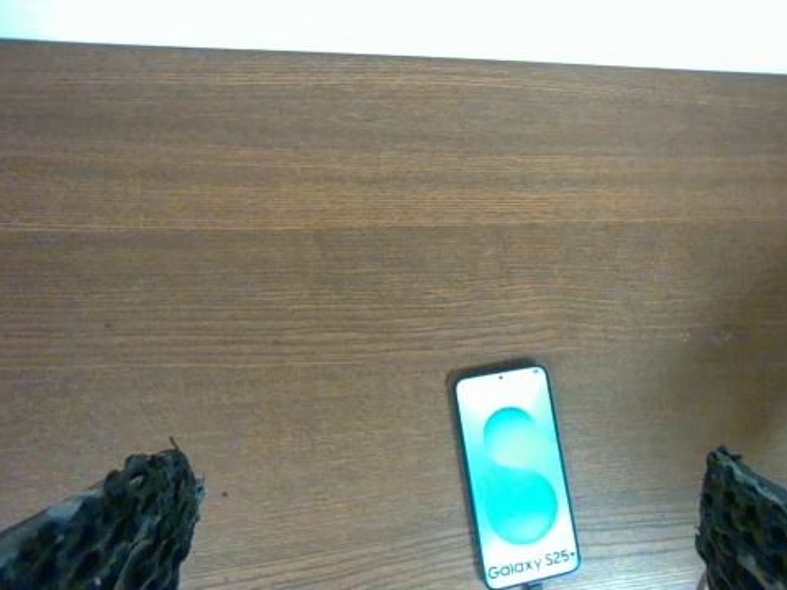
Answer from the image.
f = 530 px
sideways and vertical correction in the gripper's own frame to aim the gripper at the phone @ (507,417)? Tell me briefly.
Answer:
Move 1.5 inches to the right and 7.5 inches down.
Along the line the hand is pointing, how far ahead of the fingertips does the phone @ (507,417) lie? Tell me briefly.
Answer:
Roughly 10.1 inches.
